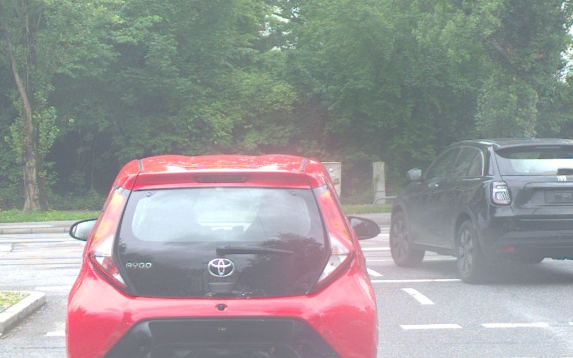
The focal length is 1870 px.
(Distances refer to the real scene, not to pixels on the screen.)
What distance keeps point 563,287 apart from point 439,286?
4.24 feet

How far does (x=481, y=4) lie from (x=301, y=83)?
9769mm

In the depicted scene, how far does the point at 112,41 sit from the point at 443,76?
8730 mm

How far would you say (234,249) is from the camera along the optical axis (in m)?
10.1

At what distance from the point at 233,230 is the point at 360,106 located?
41.0 metres

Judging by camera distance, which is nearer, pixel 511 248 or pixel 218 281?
pixel 218 281

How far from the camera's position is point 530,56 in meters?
43.2

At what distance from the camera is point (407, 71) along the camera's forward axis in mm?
49915

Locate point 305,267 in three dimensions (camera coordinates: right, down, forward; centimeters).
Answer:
(9, 43, 919)

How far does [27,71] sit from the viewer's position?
48968 millimetres

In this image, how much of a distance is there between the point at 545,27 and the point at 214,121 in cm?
1033

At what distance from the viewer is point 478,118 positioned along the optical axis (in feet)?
164

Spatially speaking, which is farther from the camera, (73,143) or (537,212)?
(73,143)

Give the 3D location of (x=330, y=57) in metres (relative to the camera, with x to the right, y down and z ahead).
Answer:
(1.19, -3.26, 50.46)

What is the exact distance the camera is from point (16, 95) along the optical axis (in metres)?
49.5

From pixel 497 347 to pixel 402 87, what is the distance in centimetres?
3554

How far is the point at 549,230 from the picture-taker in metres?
19.0

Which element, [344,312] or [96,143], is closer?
[344,312]

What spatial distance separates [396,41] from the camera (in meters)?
50.1

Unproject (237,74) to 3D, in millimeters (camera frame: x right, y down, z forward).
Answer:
(-1284, -2758, 49566)

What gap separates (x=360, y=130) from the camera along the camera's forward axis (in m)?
51.2

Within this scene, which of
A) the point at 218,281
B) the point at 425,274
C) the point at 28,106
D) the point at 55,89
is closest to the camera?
the point at 218,281

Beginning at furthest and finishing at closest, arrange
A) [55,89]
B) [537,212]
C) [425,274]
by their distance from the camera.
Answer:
[55,89] → [425,274] → [537,212]
